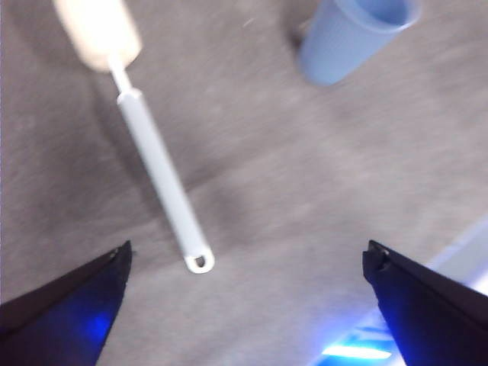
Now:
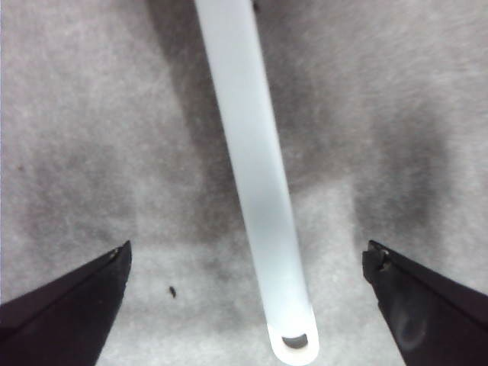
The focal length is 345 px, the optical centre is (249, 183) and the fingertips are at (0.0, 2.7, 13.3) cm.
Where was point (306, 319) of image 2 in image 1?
[202, 245]
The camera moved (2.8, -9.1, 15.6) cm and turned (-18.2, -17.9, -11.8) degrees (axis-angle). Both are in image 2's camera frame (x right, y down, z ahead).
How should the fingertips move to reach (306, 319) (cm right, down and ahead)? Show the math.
In image 1: (202, 245)
Lens distortion: small
Without the rotation = (202, 245) rotated by (18.2, 17.9, 11.8) degrees = (311, 135)
Parallax in y = 135 - 319 = -184 px
Pixels from centre = 135 - 183 = -48 px
Depth = (focal length * move down - pixels from centre * move ahead) / parallax = (345 * (-9.1) - (-48) * 15.6) / (-184) = (-3139.5 - (-748.8)) / (-184) = -2390.7 / (-184) = 13.0 cm
Right of the camera = (x - centre x) * depth / focal length = (306 - 249) * 13.0 / 345 = 2.1 cm
Down from the camera = (y - centre y) * depth / focal length = (319 - 183) * 13.0 / 345 = 5.1 cm
From the fingertips = (right, down, depth) - fingertips = (2.1, 5.1, 13.0) - (0.0, 2.7, 13.3) = (2.1, 2.4, -0.3) cm
Between the fingers? no
